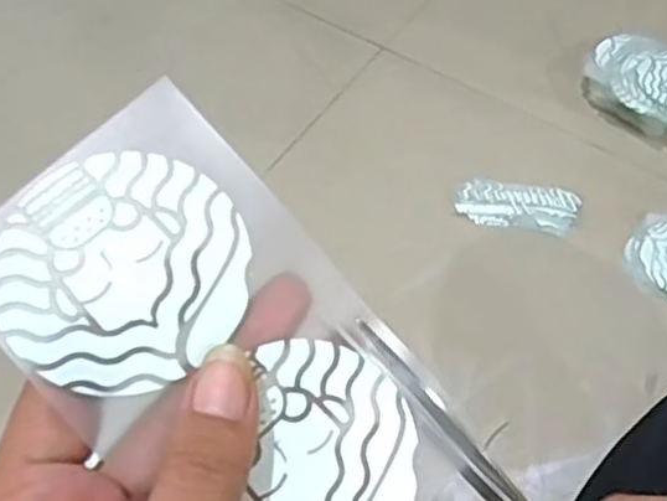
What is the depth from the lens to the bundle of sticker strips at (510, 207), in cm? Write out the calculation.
Edges: (456, 198), (579, 214)
Real size parallel to the image plane ≈ 11.4 cm
Size in the image = sqrt((579 - 456)^2 + (214 - 198)^2) = 124 px
Focal length ≈ 780 px
Distance from the camera = focal length * real size / size in the image = 780 * 11.4 / 124 = 71.7 cm
